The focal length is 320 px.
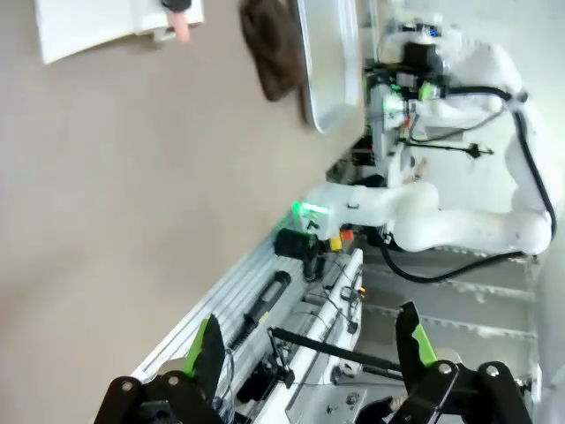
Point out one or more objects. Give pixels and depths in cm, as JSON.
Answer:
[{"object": "crumpled dark brown cloth", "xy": [272, 45], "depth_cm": 43.0}, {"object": "silver tray", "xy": [327, 62], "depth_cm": 64.7}]

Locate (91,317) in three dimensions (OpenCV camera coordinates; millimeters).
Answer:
(-193, 102, 273)

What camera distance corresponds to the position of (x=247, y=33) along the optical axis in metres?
0.40

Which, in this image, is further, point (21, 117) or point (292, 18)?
point (292, 18)

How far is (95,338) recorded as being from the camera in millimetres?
277

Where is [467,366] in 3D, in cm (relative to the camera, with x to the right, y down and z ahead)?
(176.2, 142.2, 245.9)

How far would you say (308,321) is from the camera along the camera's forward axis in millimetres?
987

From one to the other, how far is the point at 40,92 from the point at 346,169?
90.69 inches

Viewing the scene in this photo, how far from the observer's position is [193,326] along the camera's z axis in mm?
597

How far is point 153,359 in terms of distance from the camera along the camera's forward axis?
0.49m

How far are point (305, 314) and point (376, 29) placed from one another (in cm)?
155.3

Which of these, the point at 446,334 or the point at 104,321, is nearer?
the point at 104,321

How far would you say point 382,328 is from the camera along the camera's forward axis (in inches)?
119.88

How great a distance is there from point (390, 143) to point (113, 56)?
210.9 cm

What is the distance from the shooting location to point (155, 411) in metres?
0.09

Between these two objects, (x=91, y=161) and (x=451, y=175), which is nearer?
(x=91, y=161)

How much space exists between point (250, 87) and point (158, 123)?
7.00 inches

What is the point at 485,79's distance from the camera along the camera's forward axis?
1.712ft
